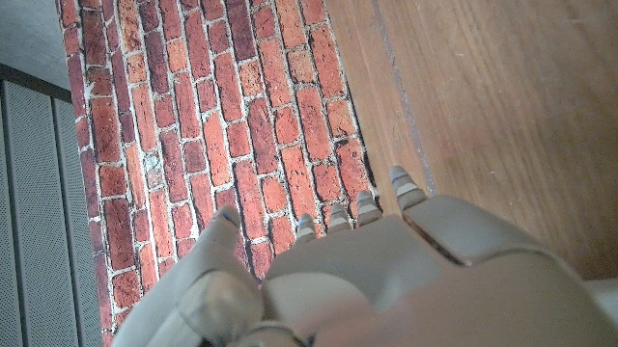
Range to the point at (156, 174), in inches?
24.1 in

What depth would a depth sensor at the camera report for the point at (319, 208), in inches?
21.0 in

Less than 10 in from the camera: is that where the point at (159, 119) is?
no

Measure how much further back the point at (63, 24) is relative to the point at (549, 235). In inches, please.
21.8 in

